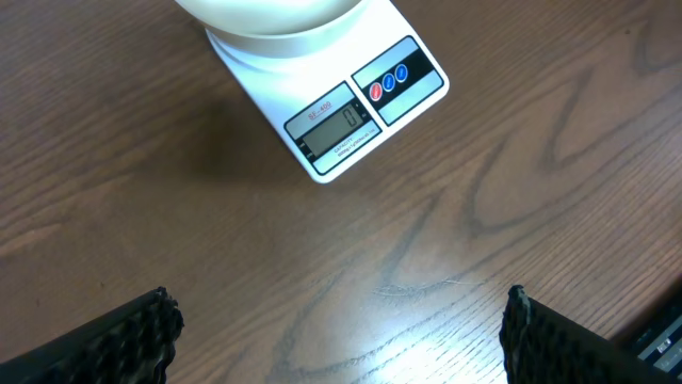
Find the distance between point (x=291, y=136) and the camera.
Answer: 29.3 centimetres
Determine whether point (x=17, y=42) is positioned at a distance of less than 20 centimetres from the camera. Reply YES or NO.
Answer: NO
Estimate depth: point (x=322, y=133).
Answer: 29.6 centimetres
